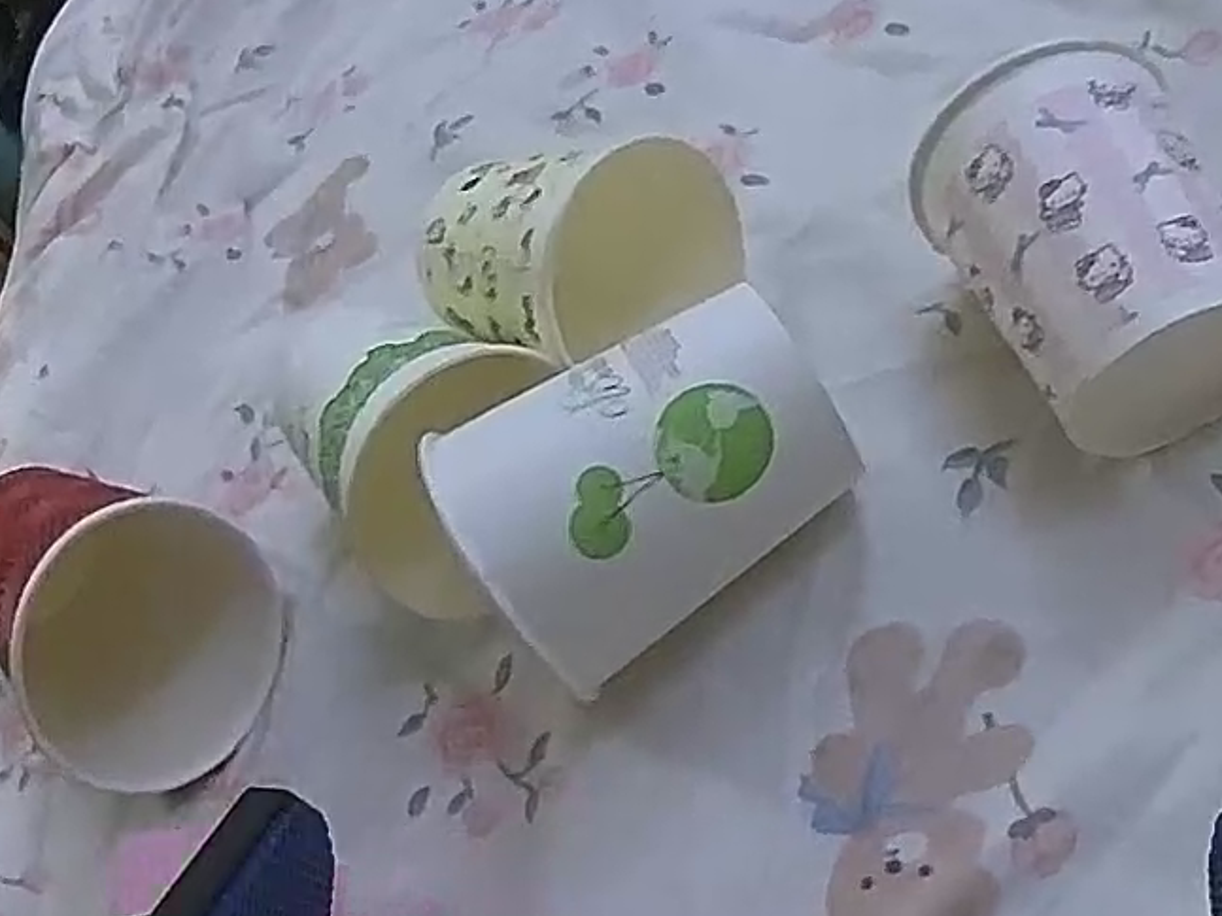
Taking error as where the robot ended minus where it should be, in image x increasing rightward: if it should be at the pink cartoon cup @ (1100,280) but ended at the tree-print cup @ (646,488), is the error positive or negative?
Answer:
negative
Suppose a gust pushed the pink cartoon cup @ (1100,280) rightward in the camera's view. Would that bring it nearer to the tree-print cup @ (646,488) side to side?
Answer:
no
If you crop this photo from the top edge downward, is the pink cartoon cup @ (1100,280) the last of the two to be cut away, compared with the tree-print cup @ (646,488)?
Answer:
no
